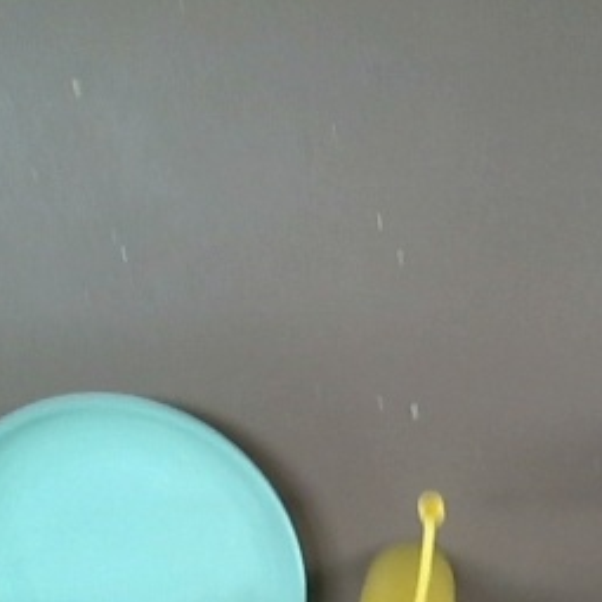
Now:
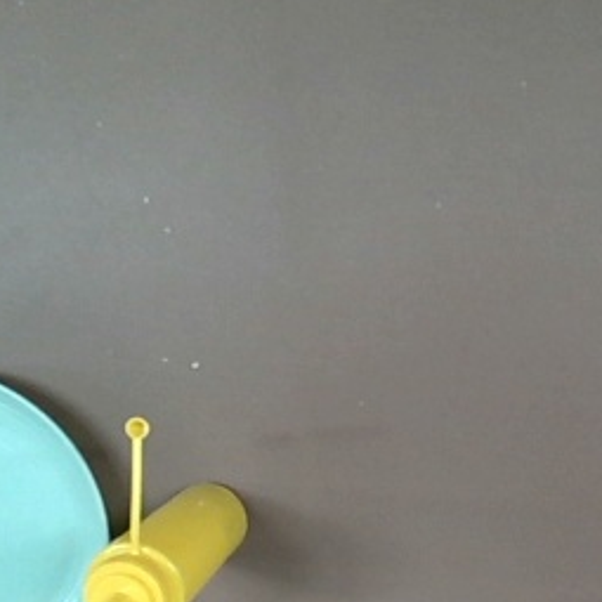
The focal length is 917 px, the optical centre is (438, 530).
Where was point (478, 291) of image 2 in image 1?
out of view
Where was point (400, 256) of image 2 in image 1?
out of view
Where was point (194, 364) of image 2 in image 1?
[415, 409]
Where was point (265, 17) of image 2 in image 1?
[541, 22]
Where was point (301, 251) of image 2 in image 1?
[551, 290]
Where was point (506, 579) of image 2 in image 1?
out of view
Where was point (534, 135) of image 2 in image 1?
out of view
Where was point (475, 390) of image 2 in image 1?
out of view
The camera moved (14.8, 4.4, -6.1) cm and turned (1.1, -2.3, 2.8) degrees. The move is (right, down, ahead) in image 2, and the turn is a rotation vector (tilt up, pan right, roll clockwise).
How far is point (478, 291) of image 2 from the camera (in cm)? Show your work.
In image 1: out of view, so can't triangulate
Depth by eye ≈ 52.2 cm
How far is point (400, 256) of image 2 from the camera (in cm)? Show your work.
In image 1: out of view, so can't triangulate
Depth by eye ≈ 51.8 cm
